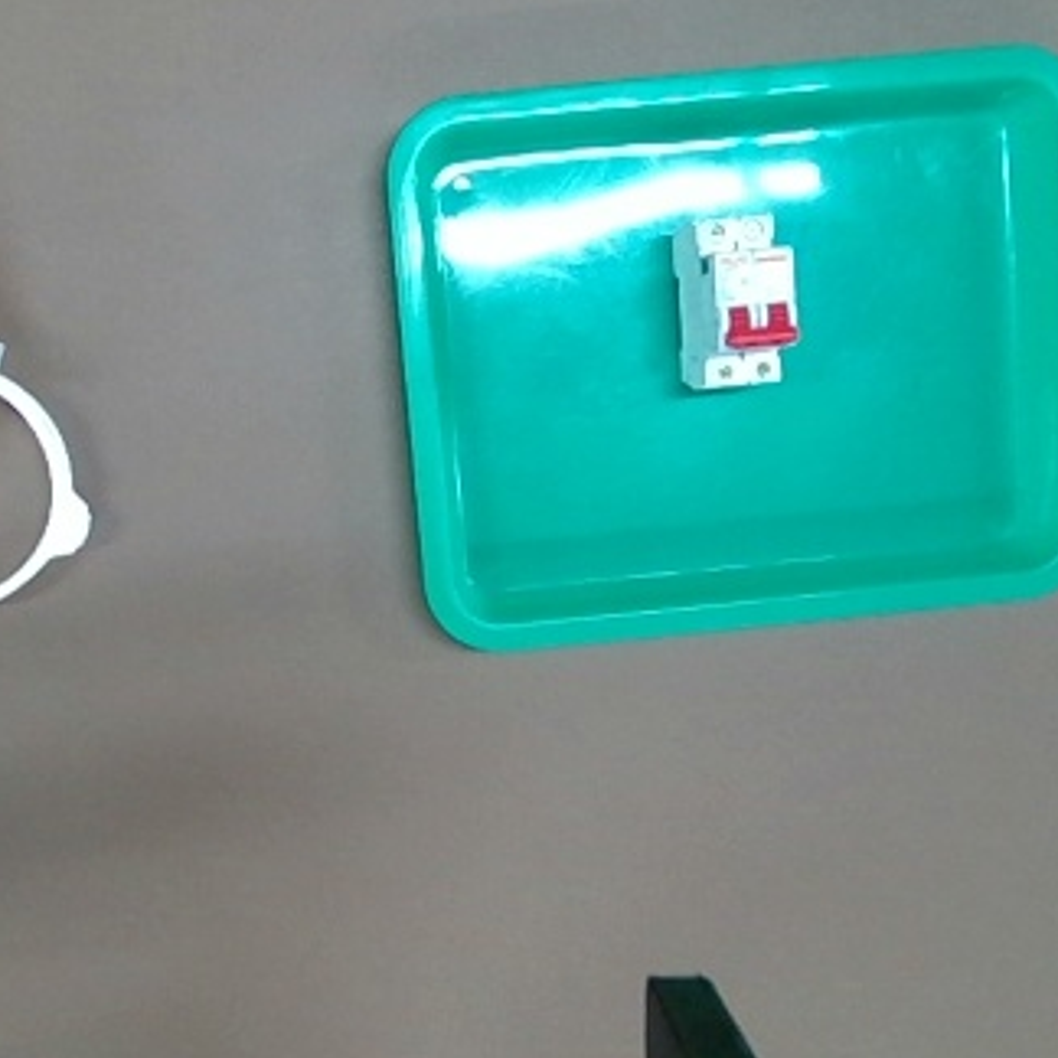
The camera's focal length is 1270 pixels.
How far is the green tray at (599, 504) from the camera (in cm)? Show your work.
Physical span ≈ 26.1 cm
Edge pixels: (730, 71), (781, 621)
Apparent span = √((781 - 730)² + (621 - 71)²) = 552 px
Depth = focal length · physical span / apparent span = 1270 · 26.1 / 552 = 60.0 cm
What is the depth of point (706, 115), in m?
0.594
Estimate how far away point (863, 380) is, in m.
0.630
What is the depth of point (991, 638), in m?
0.649
